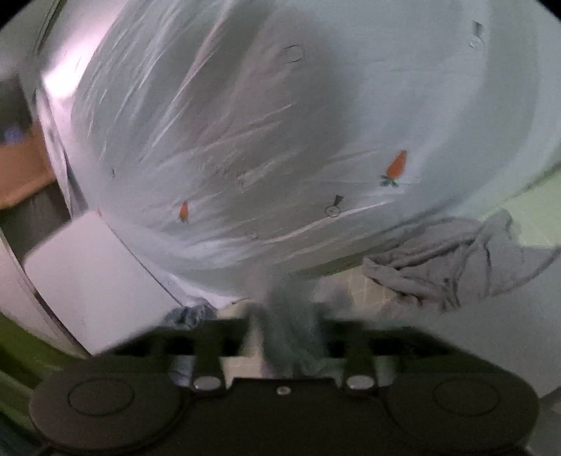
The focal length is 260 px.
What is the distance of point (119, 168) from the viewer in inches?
22.20

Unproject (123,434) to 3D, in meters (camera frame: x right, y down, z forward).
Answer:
(-0.031, 0.037, 0.033)

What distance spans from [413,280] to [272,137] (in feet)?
1.05

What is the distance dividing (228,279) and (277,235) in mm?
247

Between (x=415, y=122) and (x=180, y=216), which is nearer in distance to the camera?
(x=415, y=122)

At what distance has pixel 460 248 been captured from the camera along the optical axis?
0.35 m

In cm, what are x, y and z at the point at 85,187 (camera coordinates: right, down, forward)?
(-66.4, -18.9, 66.7)

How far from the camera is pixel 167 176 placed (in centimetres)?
53.0

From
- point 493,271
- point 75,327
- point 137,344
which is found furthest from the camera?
point 75,327

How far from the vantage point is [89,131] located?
1.699 ft

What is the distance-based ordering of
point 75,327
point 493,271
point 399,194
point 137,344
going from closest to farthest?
point 137,344
point 493,271
point 399,194
point 75,327

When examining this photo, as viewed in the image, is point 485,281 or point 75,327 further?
point 75,327

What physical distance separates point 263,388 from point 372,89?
0.41m

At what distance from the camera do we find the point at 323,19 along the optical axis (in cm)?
27.8

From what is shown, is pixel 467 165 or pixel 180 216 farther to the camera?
pixel 180 216

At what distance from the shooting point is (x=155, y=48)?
34.8cm

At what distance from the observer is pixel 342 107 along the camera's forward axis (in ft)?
1.18

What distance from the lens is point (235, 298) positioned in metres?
0.78

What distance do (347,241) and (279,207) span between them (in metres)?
0.15

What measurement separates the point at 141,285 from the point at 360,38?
36.60 inches

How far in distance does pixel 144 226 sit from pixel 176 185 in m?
0.24

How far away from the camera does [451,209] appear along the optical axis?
42.7 cm

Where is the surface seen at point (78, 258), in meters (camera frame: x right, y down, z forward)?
(-0.695, 0.047, 0.677)
